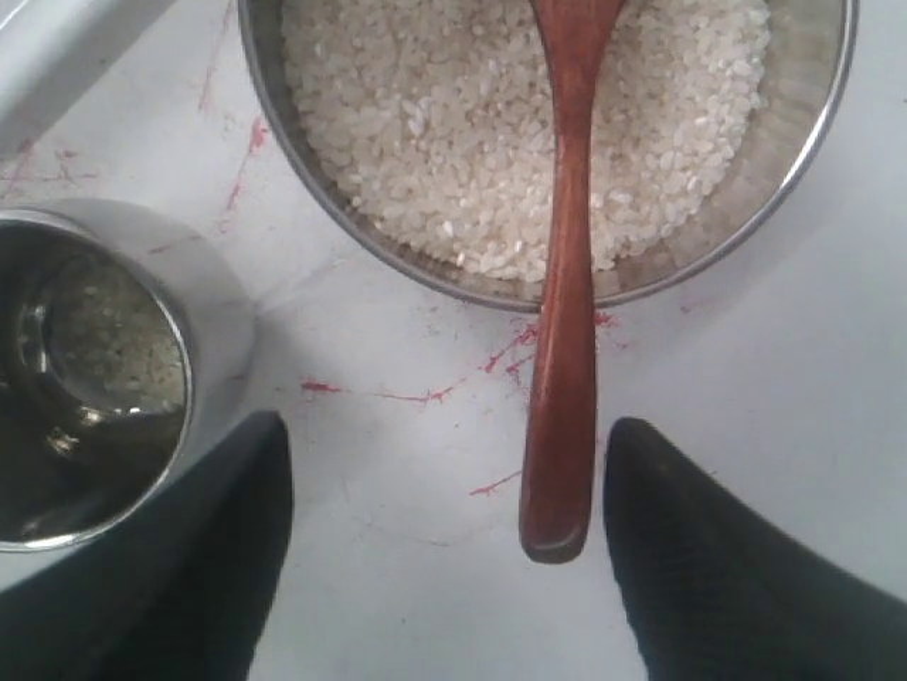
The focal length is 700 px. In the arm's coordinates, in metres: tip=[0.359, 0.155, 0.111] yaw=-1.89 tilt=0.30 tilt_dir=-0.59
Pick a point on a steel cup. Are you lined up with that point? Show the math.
Steel cup: at (99, 369)
Where the gripper would land: (421, 392)
Gap right in the picture ≈ -0.094 m
Gap up in the picture ≈ 0.008 m
Picture right, in the arm's axes = (cos(yaw), sin(yaw)) = (cos(-1.89), sin(-1.89)) = (-0.314, -0.949)
Picture up, in the arm's axes = (-sin(yaw), cos(yaw)) = (0.949, -0.314)
Move = gap right * picture right + gap up * picture up = -0.094 * (-0.314, -0.949) + 0.008 * (0.949, -0.314) = (0.037, 0.087) m
New position = tip + move = (0.359, 0.155) + (0.037, 0.087) = (0.396, 0.242) m
Distance to move = sqrt(0.037^2 + 0.087^2) = 0.095 m
Lined up (within 0.02 m)? 0.095 >= 0.02, so no
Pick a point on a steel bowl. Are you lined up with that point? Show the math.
Steel bowl: at (815, 128)
Where the gripper would land: (421, 392)
Gap right in the picture ≈ 0.080 m
Gap up in the picture ≈ 0.073 m
Picture right, in the arm's axes = (cos(yaw), sin(yaw)) = (cos(-1.89), sin(-1.89)) = (-0.314, -0.949)
Picture up, in the arm's axes = (-sin(yaw), cos(yaw)) = (0.949, -0.314)
Move = gap right * picture right + gap up * picture up = 0.080 * (-0.314, -0.949) + 0.073 * (0.949, -0.314) = (0.044, -0.099) m
New position = tip + move = (0.359, 0.155) + (0.044, -0.099) = (0.403, 0.056) m
Distance to move = sqrt(0.044^2 + (-0.099)^2) = 0.108 m
Lined up (within 0.02 m)? 0.108 >= 0.02, so no
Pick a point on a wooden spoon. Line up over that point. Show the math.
Wooden spoon: at (563, 356)
Where the gripper would land: (421, 392)
Gap right in the picture ≈ 0.020 m
Gap up in the picture ≈ 0.025 m
Picture right, in the arm's axes = (cos(yaw), sin(yaw)) = (cos(-1.89), sin(-1.89)) = (-0.314, -0.949)
Picture up, in the arm's axes = (-sin(yaw), cos(yaw)) = (0.949, -0.314)
Move = gap right * picture right + gap up * picture up = 0.020 * (-0.314, -0.949) + 0.025 * (0.949, -0.314) = (0.017, -0.027) m
New position = tip + move = (0.359, 0.155) + (0.017, -0.027) = (0.376, 0.128) m
Distance to move = sqrt(0.017^2 + (-0.027)^2) = 0.032 m
Lined up to begin with (within 0.02 m)? 0.032 >= 0.02, so no
